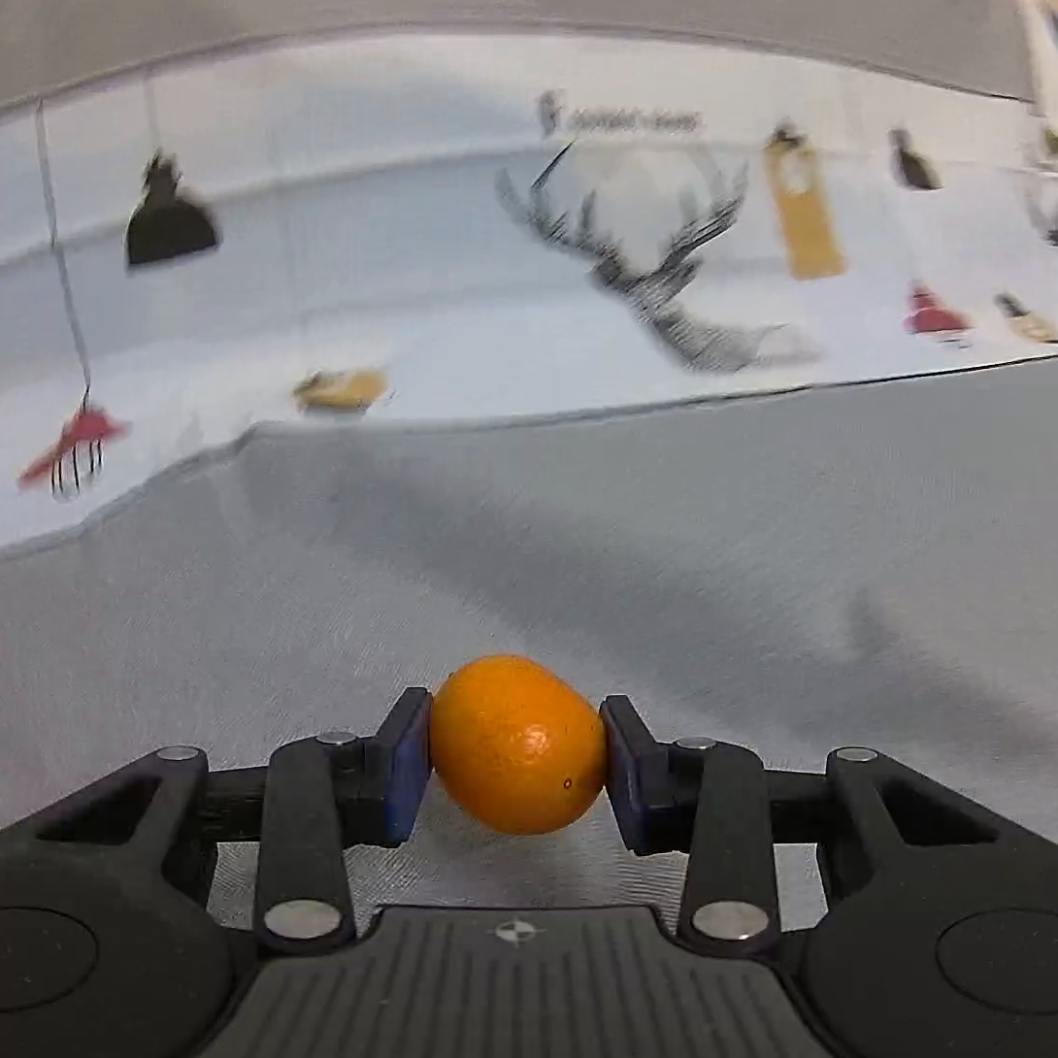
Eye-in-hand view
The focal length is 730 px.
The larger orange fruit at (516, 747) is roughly 0.033 meters across.
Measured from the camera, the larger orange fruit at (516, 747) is 0.114 meters away.
